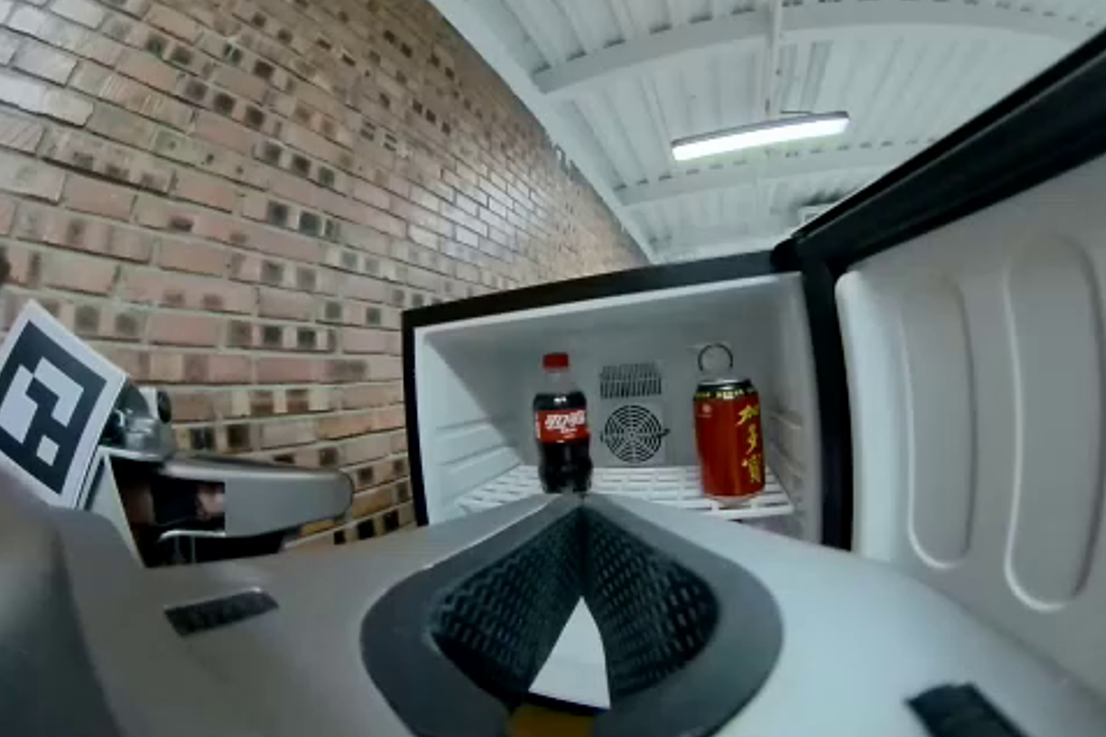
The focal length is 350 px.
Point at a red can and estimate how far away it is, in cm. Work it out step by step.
Position in the image: (726, 439)
Edge pixels: (695, 445), (762, 438)
Apparent size = √((762 − 695)² + (445 − 438)²) = 67 px
Actual size ≈ 6.3 cm
Depth = focal length × actual size ÷ apparent size = 350 × 6.3 ÷ 67 = 32.9 cm
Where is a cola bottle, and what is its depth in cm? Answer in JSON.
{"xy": [562, 425], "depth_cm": 35.9}
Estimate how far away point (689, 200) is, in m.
3.29
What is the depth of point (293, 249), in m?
0.56
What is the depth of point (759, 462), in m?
0.30
